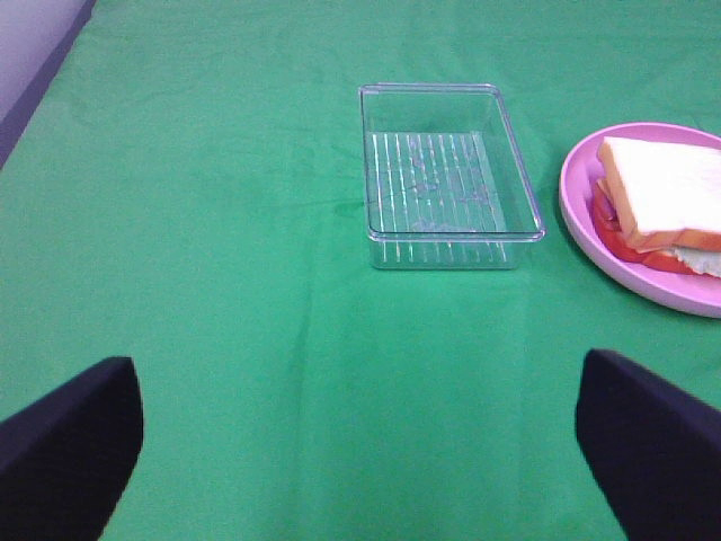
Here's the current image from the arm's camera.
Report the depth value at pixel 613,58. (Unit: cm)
66.0 centimetres

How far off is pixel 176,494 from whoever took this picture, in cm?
33.4 centimetres

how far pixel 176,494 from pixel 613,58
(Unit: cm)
64.0 centimetres

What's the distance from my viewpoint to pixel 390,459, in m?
0.352 metres

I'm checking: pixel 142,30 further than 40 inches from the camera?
no

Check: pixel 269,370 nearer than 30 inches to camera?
yes

